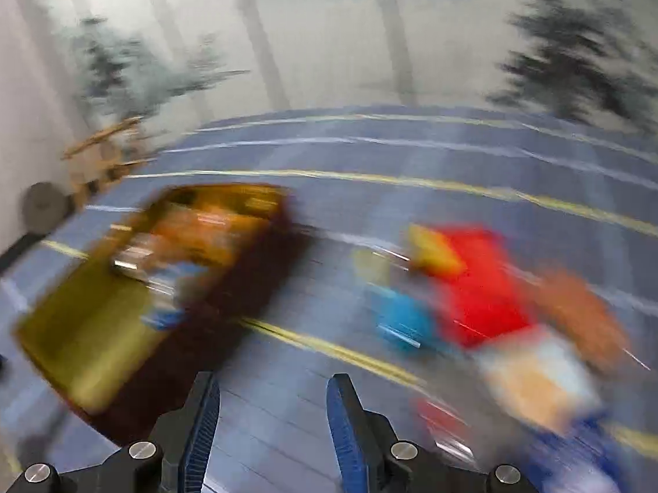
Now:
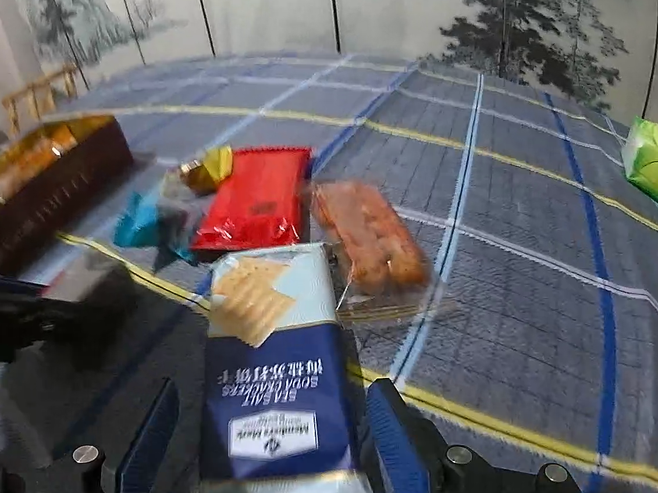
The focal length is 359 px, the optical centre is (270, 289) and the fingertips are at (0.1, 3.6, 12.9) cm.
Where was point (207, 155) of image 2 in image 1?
[410, 238]
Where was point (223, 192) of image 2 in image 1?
[462, 284]
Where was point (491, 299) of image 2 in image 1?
out of view
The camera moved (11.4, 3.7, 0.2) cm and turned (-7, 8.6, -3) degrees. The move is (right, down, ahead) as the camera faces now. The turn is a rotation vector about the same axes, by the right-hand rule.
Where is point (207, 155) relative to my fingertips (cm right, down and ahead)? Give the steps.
In image 1: (410, 238)
Lens distortion: too large to triangulate
Depth ≈ 23.8 cm
Right of the camera ≈ -4.4 cm
Down from the camera ≈ -9.5 cm
Offset = (right, down, depth) − fingertips = (-4.4, -9.5, 23.8) − (0.1, 3.6, 12.9) = (-4.5, -13.1, 10.9) cm
Would closing now pinch that exact spot? no
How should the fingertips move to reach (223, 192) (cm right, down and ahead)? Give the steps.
In image 1: (462, 284)
Lens distortion: too large to triangulate
Depth ≈ 21.3 cm
Right of the camera ≈ -2.9 cm
Down from the camera ≈ -6.0 cm
Offset = (right, down, depth) − fingertips = (-2.9, -6.0, 21.3) − (0.1, 3.6, 12.9) = (-3.0, -9.6, 8.4) cm
Would closing now pinch that exact spot? no
